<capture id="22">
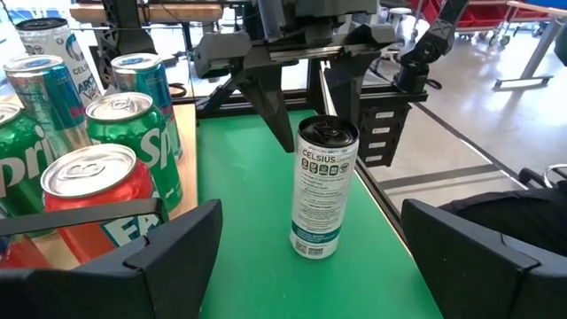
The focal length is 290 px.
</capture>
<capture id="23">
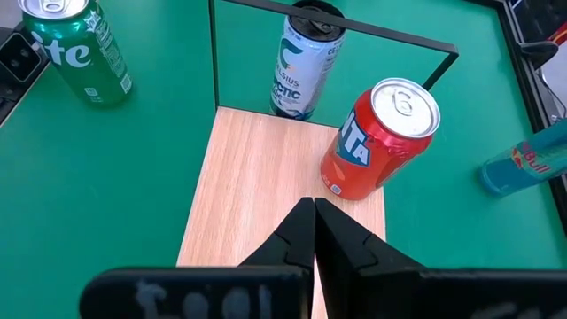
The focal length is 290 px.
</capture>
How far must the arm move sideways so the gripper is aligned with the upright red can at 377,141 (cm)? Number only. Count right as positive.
+5.4
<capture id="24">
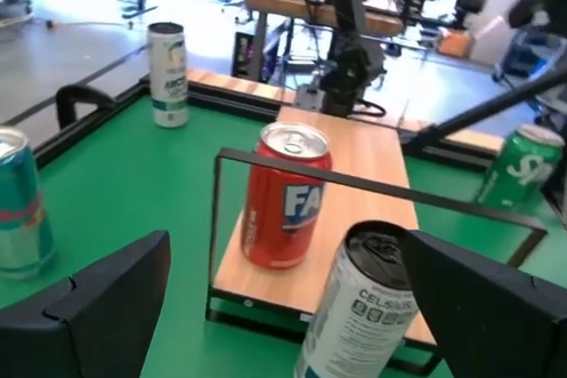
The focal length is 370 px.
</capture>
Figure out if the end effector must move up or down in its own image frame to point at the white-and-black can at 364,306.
down
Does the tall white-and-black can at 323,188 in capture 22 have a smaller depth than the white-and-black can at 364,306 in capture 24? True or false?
False.
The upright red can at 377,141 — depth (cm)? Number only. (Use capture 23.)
20.8
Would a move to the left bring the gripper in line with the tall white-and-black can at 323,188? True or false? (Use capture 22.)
False.
